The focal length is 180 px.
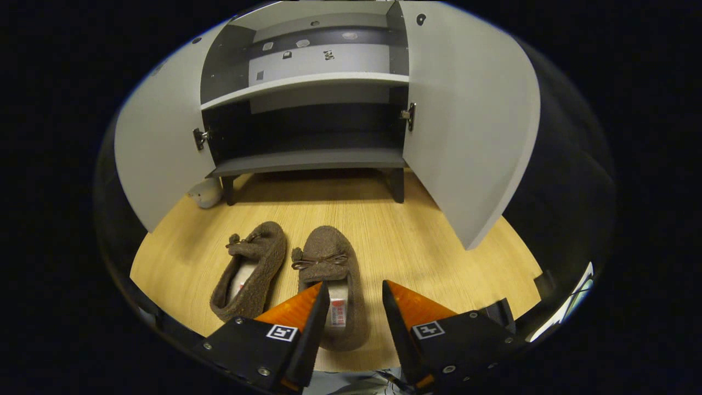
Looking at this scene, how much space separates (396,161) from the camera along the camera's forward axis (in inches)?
13.91

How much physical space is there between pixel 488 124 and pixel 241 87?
0.70 meters

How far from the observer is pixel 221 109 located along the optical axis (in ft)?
1.04

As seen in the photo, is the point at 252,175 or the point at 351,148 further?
the point at 252,175

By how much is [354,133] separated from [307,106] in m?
0.20

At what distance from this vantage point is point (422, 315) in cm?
7.8

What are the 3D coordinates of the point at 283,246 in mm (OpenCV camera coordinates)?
(-123, 89, 287)

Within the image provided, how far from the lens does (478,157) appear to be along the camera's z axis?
13.9 centimetres

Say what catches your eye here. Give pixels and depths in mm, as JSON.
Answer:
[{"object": "wooden floor", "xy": [439, 247], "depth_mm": 320}, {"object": "open shoe cabinet", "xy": [307, 162], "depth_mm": 350}]

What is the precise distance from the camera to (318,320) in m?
0.09

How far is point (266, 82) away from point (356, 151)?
488 mm

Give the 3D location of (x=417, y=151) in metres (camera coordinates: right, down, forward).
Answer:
(0.117, -0.104, 0.288)

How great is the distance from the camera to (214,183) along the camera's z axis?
38.3 centimetres

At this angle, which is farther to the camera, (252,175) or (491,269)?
(252,175)

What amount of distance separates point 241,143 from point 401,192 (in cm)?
53.6

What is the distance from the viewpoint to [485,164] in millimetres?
131

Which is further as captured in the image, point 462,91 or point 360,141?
point 360,141

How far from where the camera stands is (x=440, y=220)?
38.2 centimetres
